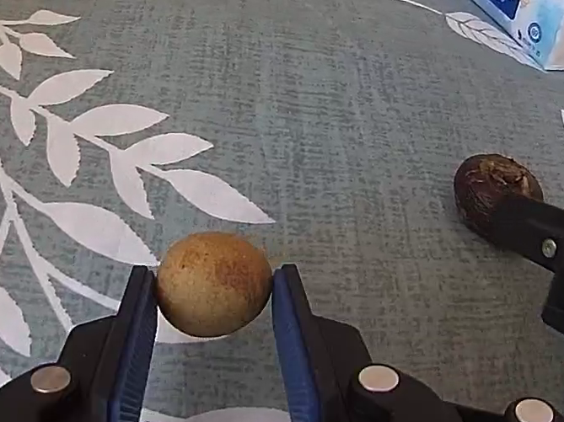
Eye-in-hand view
Input: Is the small tan fruit at (212,275) or the dark round fruit at (483,179) the nearer one?
Output: The small tan fruit
Input: Would the small tan fruit at (212,275) go between two walls 6 centimetres apart? Write 1 for yes and 0 for no.
Output: 1
Input: How far apart are the dark round fruit at (483,179) and the small tan fruit at (212,275) in real space, point to point? Roughly is fine.
Output: 13 centimetres
